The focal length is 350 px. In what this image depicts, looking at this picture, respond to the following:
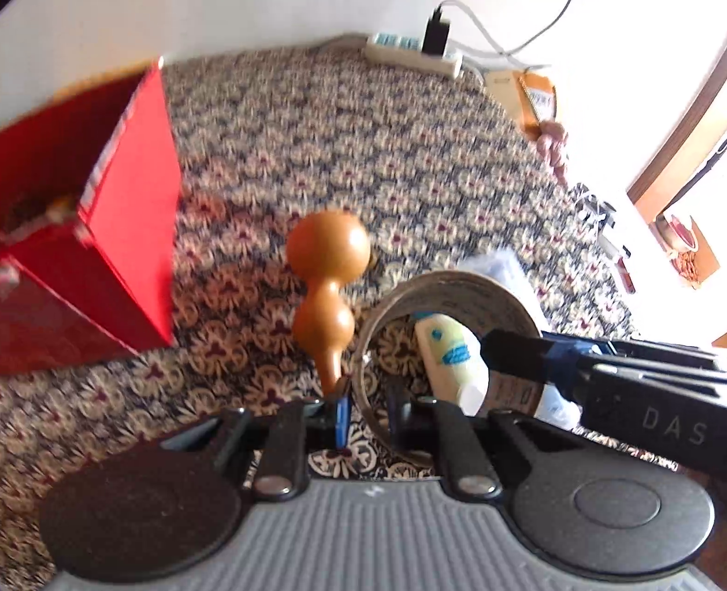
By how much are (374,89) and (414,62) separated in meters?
0.121

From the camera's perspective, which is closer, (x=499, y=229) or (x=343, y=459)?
(x=343, y=459)

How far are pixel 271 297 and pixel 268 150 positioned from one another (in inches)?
7.08

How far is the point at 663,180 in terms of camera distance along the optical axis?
3.068 ft

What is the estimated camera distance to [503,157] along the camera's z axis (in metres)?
0.398

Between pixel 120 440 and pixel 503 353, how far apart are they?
257mm

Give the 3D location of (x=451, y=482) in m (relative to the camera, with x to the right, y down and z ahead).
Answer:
(0.017, 0.037, 0.059)

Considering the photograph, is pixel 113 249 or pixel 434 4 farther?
pixel 434 4

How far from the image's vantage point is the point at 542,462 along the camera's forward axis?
61mm

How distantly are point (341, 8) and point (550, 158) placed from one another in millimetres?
482

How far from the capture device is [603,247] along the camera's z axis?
1.650 feet

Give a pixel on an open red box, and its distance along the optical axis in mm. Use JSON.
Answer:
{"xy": [129, 224], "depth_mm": 174}

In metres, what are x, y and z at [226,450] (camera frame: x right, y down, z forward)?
(-0.032, 0.036, 0.070)

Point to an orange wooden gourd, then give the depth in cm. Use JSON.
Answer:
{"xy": [329, 252], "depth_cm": 22.8}

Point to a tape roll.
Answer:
(459,282)

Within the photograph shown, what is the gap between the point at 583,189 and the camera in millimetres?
588

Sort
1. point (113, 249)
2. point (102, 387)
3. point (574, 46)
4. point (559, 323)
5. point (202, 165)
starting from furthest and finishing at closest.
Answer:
point (574, 46) > point (202, 165) > point (559, 323) > point (102, 387) > point (113, 249)

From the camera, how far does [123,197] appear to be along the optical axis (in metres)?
0.166

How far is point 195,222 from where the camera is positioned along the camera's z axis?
0.283m

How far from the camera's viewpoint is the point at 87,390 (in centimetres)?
19.5
